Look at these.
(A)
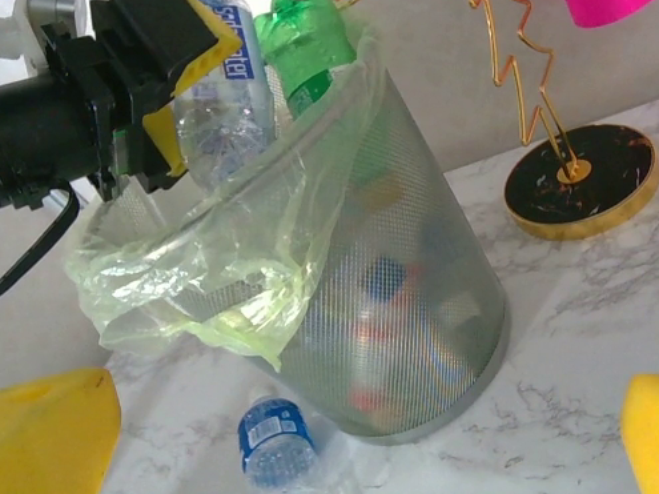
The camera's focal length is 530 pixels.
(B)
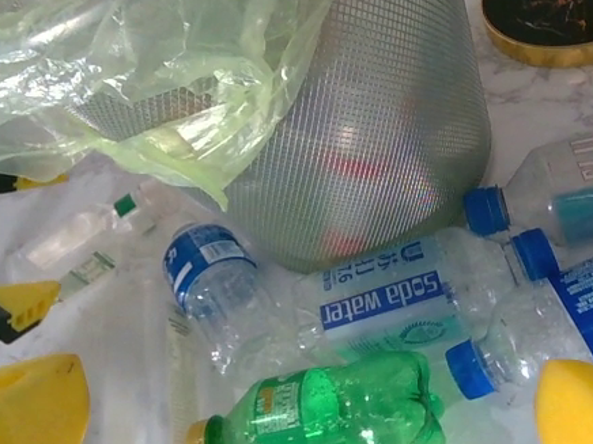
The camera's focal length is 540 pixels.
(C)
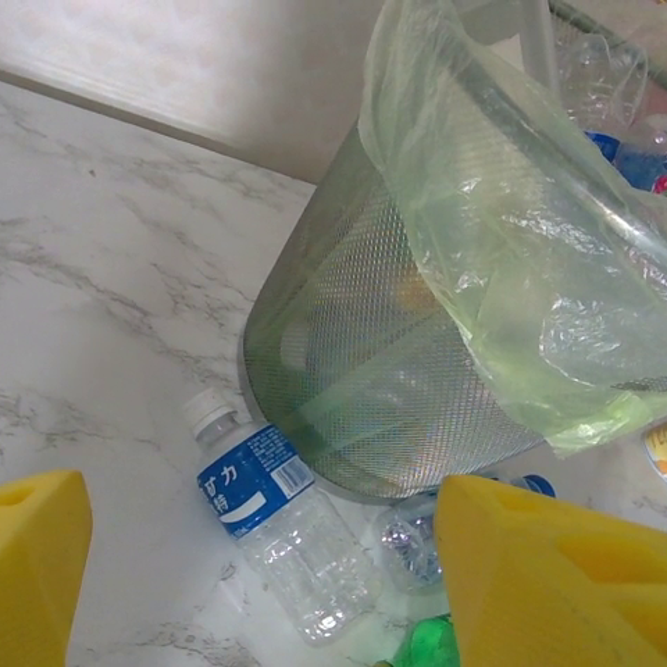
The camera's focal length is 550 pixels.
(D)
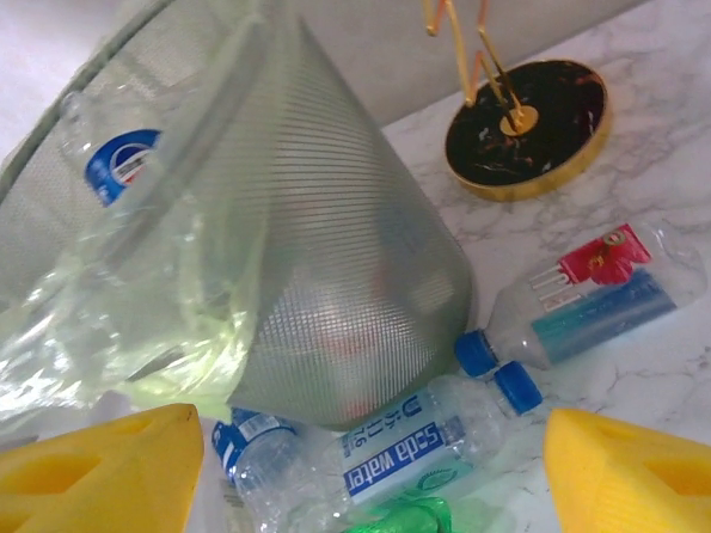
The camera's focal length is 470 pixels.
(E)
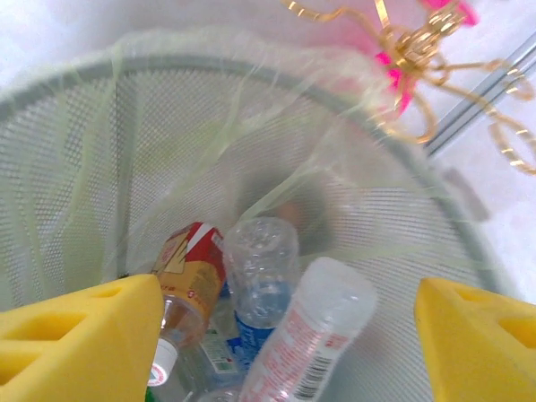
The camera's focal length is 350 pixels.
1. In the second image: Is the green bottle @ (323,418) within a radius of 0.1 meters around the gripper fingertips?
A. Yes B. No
B. No
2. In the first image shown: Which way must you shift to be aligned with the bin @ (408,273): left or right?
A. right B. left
A. right
